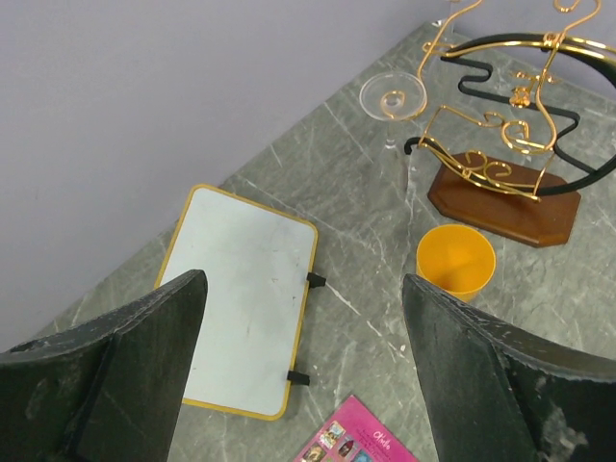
the booklet at pixel (353,437) along-axis offset from the gripper tips: 31 millimeters
side shift to align with the booklet at pixel (353,437): 59 millimeters right
